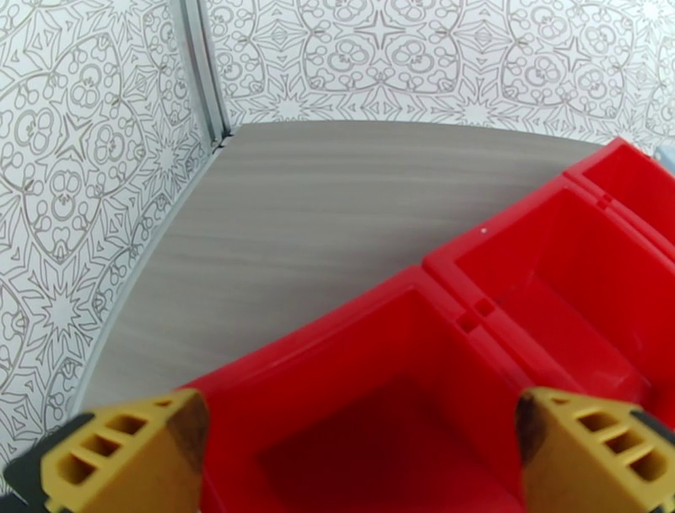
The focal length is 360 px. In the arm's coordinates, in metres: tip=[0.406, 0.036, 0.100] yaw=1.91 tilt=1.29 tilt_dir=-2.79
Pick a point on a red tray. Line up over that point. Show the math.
Red tray: pixel (375, 410)
Spot straight below the gripper: (364, 469)
Gap right in the image: about 0.007 m
Gap up in the image: about 0.034 m
Image right, in the arm's axes = (cos(yaw), sin(yaw)) = (cos(1.91), sin(1.91)) = (-0.333, 0.943)
Image up, in the arm's axes = (-sin(yaw), cos(yaw)) = (-0.943, -0.333)
Move = gap right * image right + gap up * image up = 0.007 * (-0.333, 0.943) + 0.034 * (-0.943, -0.333) = (-0.034, -0.005) m
New position = tip + move = (0.406, 0.036) + (-0.034, -0.005) = (0.372, 0.031) m
Length of the move = sqrt((-0.034)^2 + (-0.005)^2) = 0.034 m
Lined up to begin with (within 0.02 m)? 0.034 >= 0.02, so no
